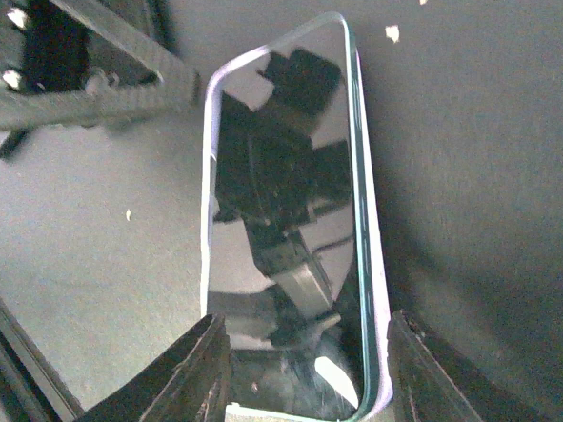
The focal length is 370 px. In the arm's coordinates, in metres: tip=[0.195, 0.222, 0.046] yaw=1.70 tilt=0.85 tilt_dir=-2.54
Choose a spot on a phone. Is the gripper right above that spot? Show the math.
Phone: pixel (294, 268)
Going straight down, the gripper lands at: (339, 328)
Gap right in the image ≈ -0.017 m
Gap up in the image ≈ 0.018 m
Image right, in the arm's axes = (cos(yaw), sin(yaw)) = (cos(1.70), sin(1.70)) = (-0.129, 0.992)
Image up, in the arm's axes = (-sin(yaw), cos(yaw)) = (-0.992, -0.129)
Move = gap right · image right + gap up · image up = -0.017 · (-0.129, 0.992) + 0.018 · (-0.992, -0.129) = (-0.016, -0.019) m
Goal = tip + move = (0.195, 0.222) + (-0.016, -0.019) = (0.179, 0.203) m
Length of the move = √((-0.016)² + (-0.019)²) = 0.025 m
Lined up (within 0.02 m)? 0.025 ≥ 0.02, so no
